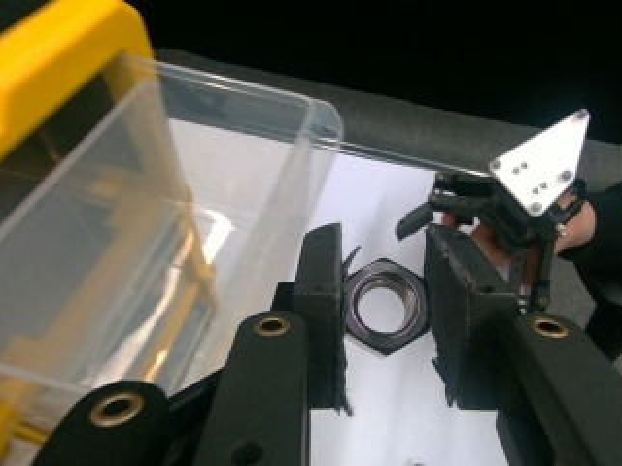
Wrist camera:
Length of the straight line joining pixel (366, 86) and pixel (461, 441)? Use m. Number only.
1.35

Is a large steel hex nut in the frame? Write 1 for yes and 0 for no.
1

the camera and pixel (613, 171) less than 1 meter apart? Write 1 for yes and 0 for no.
0

